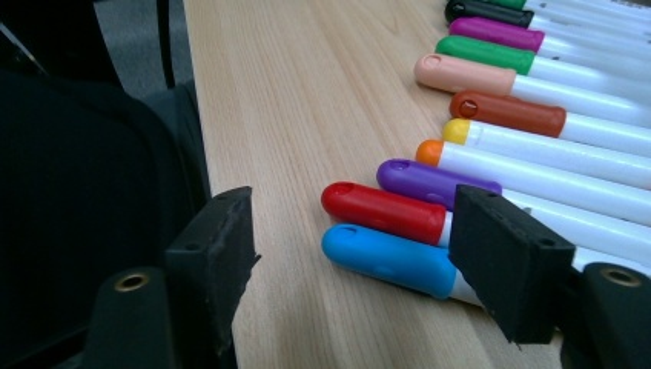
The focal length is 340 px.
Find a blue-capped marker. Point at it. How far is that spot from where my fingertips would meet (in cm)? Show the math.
Where the fingertips would meet: pixel (351, 204), depth ~ 11.2 cm
Blue-capped marker: pixel (386, 257), depth ~ 11.9 cm
Ahead = object depth - fingertip depth = 11.9 - 11.2 = 0.7 cm
Right of the fingertips ~ 1.3 cm
Down from the fingertips ~ 1.9 cm
Total distance = sqrt(ahead**2 + right**2 + down**2) = sqrt(0.7**2 + 1.3**2 + 1.9**2) = 2.4 cm
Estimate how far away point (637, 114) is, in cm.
14.5
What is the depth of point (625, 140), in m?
0.139
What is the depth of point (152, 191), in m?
0.169
